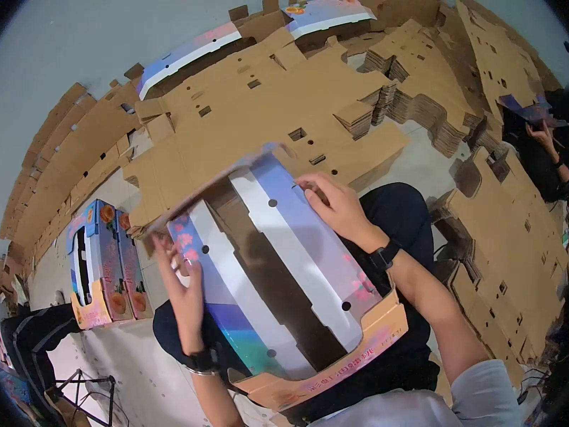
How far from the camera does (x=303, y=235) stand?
334mm

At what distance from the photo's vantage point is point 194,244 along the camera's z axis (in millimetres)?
350

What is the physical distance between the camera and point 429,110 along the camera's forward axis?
0.579 metres

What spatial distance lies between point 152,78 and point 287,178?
69.0 cm

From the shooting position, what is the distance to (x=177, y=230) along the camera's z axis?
1.207ft

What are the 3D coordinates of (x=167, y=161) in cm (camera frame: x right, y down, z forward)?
(-32.7, -14.4, 53.6)

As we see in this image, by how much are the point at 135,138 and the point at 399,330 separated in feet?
3.872

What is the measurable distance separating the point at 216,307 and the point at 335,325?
0.186m

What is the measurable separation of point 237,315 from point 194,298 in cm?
7.1

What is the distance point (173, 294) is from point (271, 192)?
234 mm

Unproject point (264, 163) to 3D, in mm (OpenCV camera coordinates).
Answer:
(-36, -90, 382)

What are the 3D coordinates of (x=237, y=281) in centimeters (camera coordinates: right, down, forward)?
(-7.2, 10.6, 32.1)

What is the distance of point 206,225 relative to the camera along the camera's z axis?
35.4cm

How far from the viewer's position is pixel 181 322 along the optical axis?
11.17 inches

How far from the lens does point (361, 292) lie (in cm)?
30.0

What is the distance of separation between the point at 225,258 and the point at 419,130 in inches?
29.78

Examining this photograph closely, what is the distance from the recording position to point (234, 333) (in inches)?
11.89

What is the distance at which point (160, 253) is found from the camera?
0.938 ft
